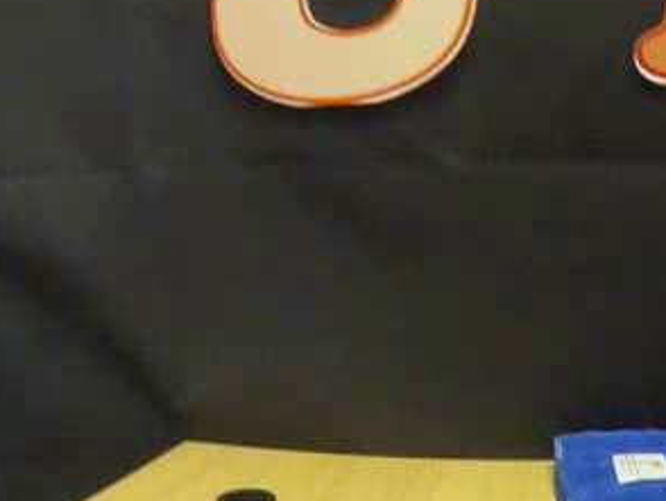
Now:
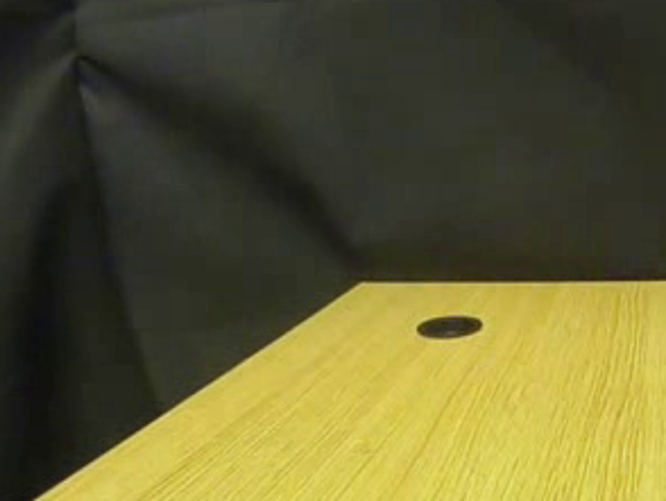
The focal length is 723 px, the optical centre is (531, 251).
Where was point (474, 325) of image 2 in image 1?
[269, 499]
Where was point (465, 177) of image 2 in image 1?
[271, 351]
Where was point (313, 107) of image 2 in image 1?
[136, 275]
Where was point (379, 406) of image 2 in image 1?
out of view
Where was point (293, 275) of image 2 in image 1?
[122, 431]
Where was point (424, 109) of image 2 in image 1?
[234, 285]
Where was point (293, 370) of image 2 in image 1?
out of view
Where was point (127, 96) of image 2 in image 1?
out of view
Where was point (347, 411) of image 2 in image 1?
out of view
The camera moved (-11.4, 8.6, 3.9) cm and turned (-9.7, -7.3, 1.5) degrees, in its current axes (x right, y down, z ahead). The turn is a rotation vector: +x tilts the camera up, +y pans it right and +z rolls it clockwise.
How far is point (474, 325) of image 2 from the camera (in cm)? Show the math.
In image 1: (269, 499)
Lens distortion: too large to triangulate
Estimated depth ≈ 65.6 cm
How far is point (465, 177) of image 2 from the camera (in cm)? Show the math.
In image 1: (271, 351)
Lens distortion: too large to triangulate
Estimated depth ≈ 74.1 cm
